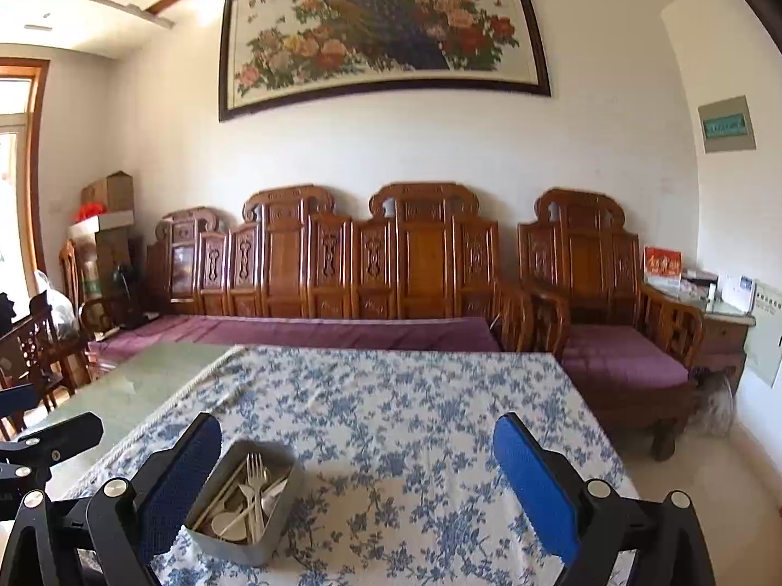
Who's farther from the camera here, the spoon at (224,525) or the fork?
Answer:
The fork.
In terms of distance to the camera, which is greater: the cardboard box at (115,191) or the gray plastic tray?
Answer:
The cardboard box.
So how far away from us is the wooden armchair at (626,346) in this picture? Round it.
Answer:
104 cm.
